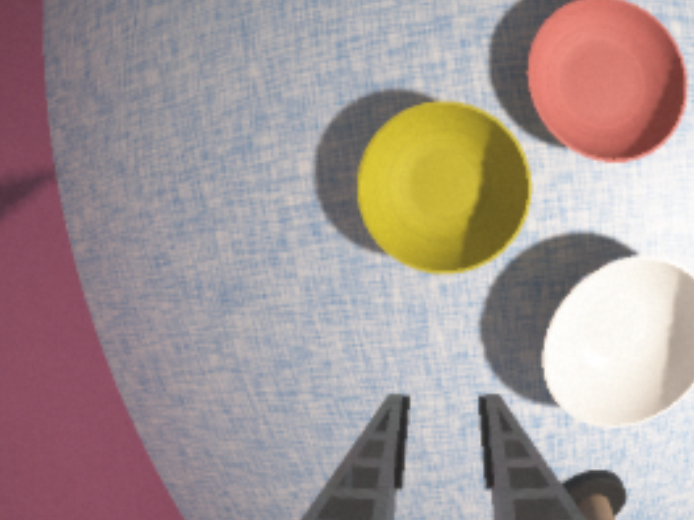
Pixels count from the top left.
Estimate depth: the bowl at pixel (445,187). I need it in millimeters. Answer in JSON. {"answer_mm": 389}
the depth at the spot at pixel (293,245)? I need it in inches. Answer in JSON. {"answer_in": 17.3}
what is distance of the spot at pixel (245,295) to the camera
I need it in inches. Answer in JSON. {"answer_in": 18.4}
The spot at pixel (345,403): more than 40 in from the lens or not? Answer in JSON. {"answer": false}
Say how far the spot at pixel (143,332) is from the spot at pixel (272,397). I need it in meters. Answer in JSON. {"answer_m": 0.178}
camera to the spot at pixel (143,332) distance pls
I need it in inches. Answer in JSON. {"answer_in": 20.3}
